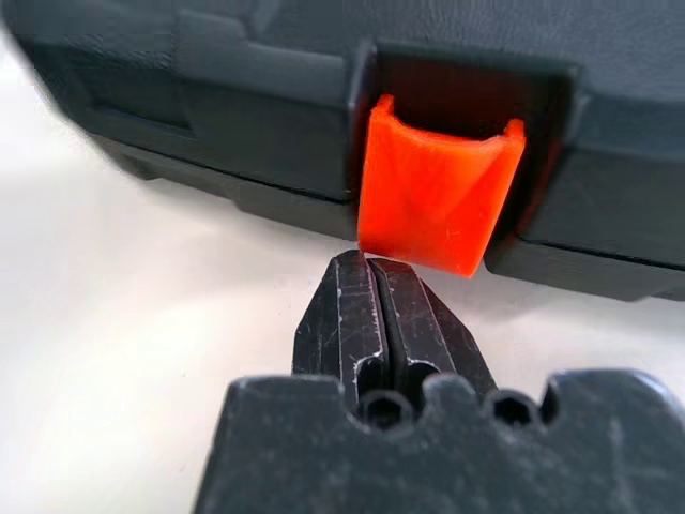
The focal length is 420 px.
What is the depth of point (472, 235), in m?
0.084
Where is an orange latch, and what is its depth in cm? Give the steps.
Pixel: (438, 198)
Opposite edges: (362, 173), (505, 201)
Span in pixels = √((505 - 362)² + (201 - 173)²) = 146 px
Physical span ≈ 2.8 cm
Depth = focal length · physical span / span in pixels = 420 · 2.8 / 146 = 8.1 cm
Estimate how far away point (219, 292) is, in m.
0.128
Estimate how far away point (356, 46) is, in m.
0.076
